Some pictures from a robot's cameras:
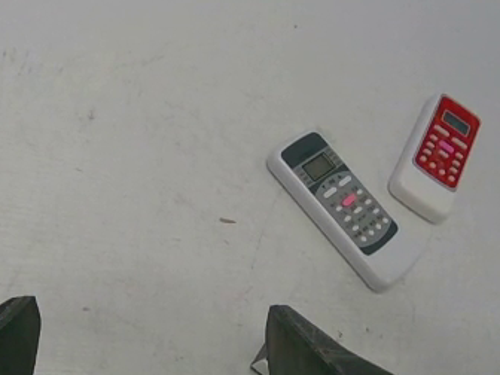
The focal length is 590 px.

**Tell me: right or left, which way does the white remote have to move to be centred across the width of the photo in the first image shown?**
left

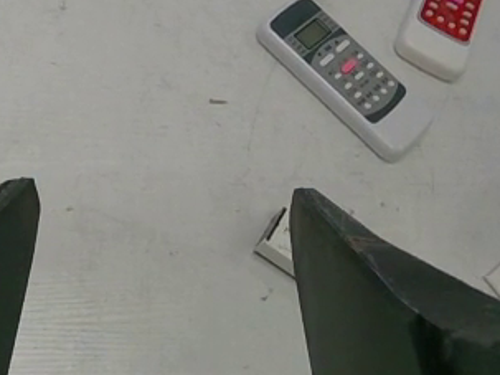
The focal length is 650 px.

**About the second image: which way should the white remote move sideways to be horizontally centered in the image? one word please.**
left

